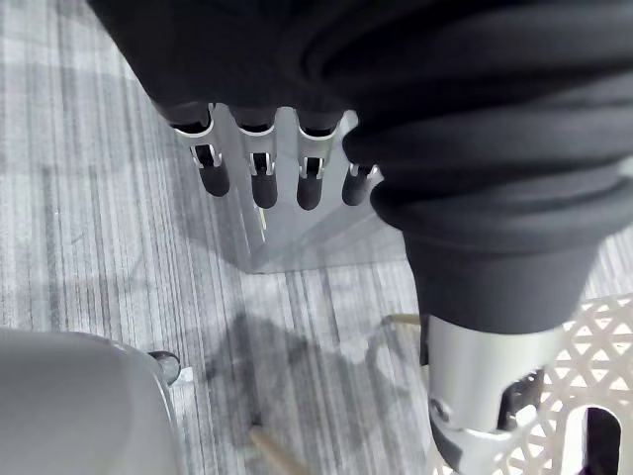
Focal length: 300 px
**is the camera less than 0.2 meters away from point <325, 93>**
Yes

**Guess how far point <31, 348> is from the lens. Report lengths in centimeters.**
Around 13.1 centimeters.

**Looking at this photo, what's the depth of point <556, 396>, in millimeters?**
204 millimeters.

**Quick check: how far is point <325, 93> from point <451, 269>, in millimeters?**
I'd say 50 millimeters.

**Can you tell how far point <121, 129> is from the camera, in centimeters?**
Around 55.7 centimeters.

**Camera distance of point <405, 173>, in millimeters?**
Looks like 62 millimeters.

